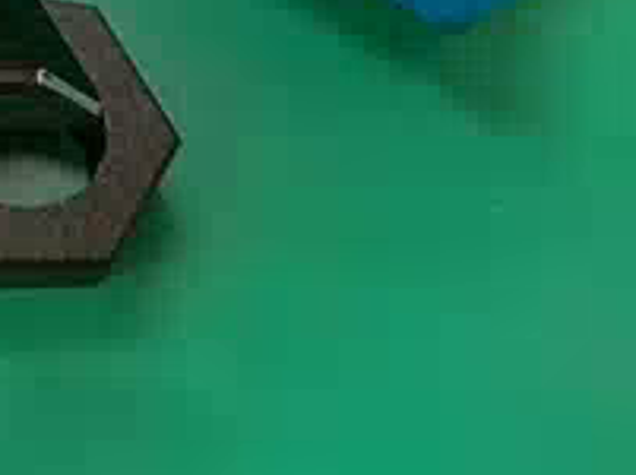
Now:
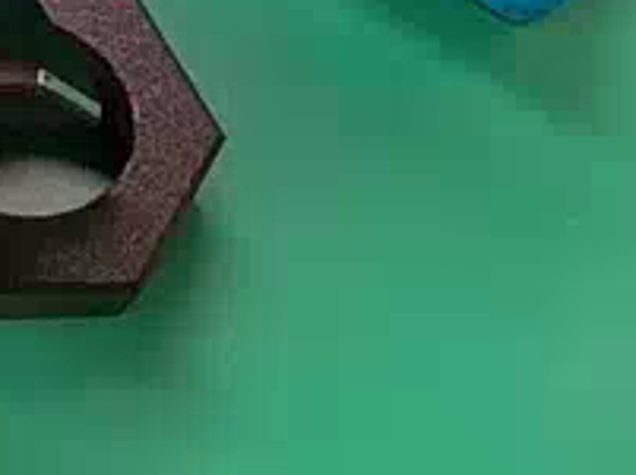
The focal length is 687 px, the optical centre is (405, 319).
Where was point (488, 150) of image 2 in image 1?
[418, 145]
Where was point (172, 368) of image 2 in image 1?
[140, 331]
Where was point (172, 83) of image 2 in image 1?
[137, 98]
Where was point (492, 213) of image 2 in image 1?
[420, 201]
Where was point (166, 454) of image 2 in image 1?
[135, 402]
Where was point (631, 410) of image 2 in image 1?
[542, 371]
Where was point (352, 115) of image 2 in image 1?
[296, 116]
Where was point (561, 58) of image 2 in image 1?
[487, 62]
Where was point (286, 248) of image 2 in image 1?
[237, 231]
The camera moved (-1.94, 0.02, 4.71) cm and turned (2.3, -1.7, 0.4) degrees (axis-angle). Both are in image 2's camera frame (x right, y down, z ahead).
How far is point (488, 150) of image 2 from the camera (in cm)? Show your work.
Match in image 1: (418, 145)
Lens distortion: small
With the camera's turn undone = (418, 145) rotated by (-2.3, 1.7, -0.4) degrees = (437, 174)
Shift in x = 437 - 488 = -51 px
Pixels from centre = 437 - 405 = 32 px
Depth = (focal length * move right - pixels from centre * move ahead) / shift = (687 * (-1.94) - 32 * 4.71) / (-51) = (-1332.78 - 150.72) / (-51) = -1483.5 / (-51) = 29.1 cm
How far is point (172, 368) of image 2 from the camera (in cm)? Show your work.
Match in image 1: (140, 331)
Lens distortion: small
With the camera's turn undone = (140, 331) rotated by (-2.3, 1.7, -0.4) degrees = (163, 360)
Shift in x = 163 - 172 = -9 px, too small to triangulate
Depth: about 22.0 cm
